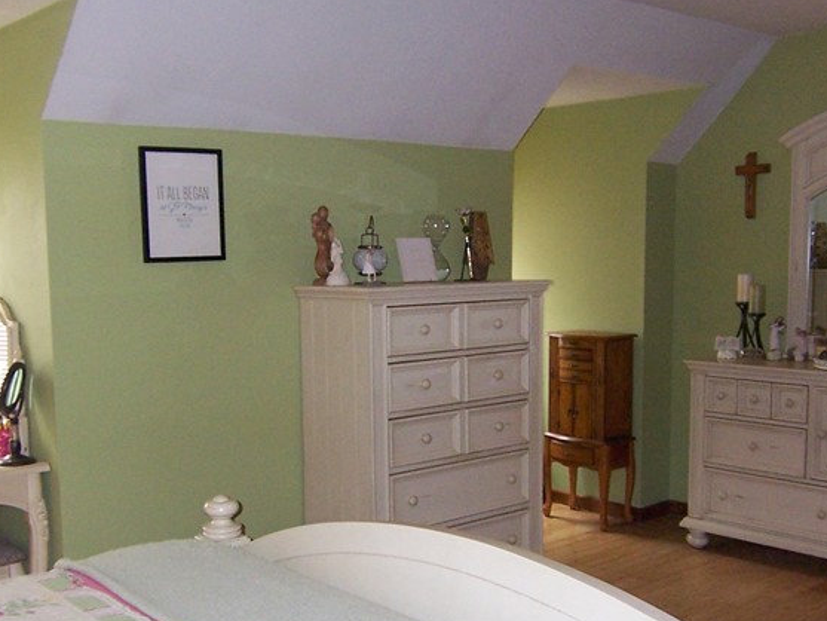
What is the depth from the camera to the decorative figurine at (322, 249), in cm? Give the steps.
Edges: (320, 205), (325, 283)
Actual span across the view: about 30.4 cm
Apparent span = sqrt((325 - 320)^2 + (283 - 205)^2) = 78 px
Focal length: about 1010 px
Depth = focal length * actual span / apparent span = 1010 * 30.4 / 78 = 393.6 cm
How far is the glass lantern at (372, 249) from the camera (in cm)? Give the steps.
Edges: (369, 215), (369, 283)
Actual span across the view: about 27.3 cm
Apparent span = 283 - 215 = 68 px
Depth = focal length * actual span / apparent span = 1010 * 27.3 / 68 = 405.5 cm
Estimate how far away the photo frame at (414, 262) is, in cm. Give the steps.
Edges: (416, 236), (416, 282)
Actual span across the view: about 19.2 cm
Apparent span = 282 - 236 = 46 px
Depth = focal length * actual span / apparent span = 1010 * 19.2 / 46 = 421.6 cm
